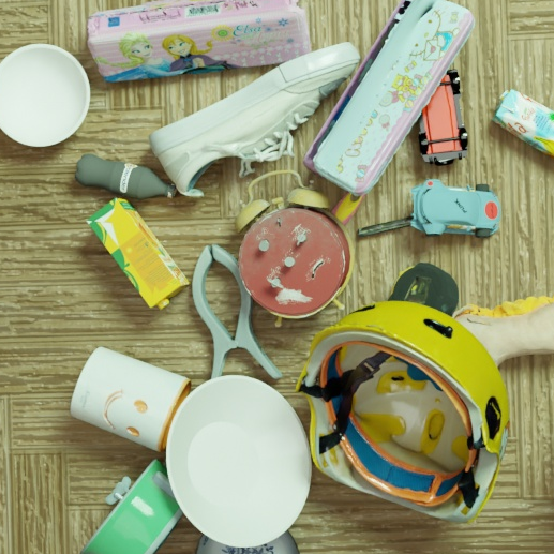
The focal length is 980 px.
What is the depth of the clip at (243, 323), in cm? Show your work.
Edge pixels: (219, 245), (271, 377)
True size ≈ 15.4 cm
Apparent size = √((271 - 219)² + (377 - 245)²) = 142 px
Depth = focal length · true size / apparent size = 980 · 15.4 / 142 = 106.3 cm
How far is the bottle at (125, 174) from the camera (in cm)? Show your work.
Edge pixels: (75, 168), (175, 191)
True size ≈ 11.1 cm
Apparent size = √((175 - 75)² + (191 - 168)²) = 103 px
Depth = focal length · true size / apparent size = 980 · 11.1 / 103 = 105.6 cm
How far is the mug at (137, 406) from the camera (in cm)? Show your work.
Edge pixels: (78, 376), (173, 416)
True size ≈ 11.0 cm
Apparent size = √((173 - 78)² + (416 - 376)²) = 103 px
Depth = focal length · true size / apparent size = 980 · 11.0 / 103 = 104.7 cm
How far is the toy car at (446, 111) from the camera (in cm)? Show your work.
Edge pixels: (449, 70), (460, 158)
True size ≈ 9.5 cm
Apparent size = √((460 - 449)² + (158 - 70)²) = 89 px
Depth = focal length · true size / apparent size = 980 · 9.5 / 89 = 104.6 cm
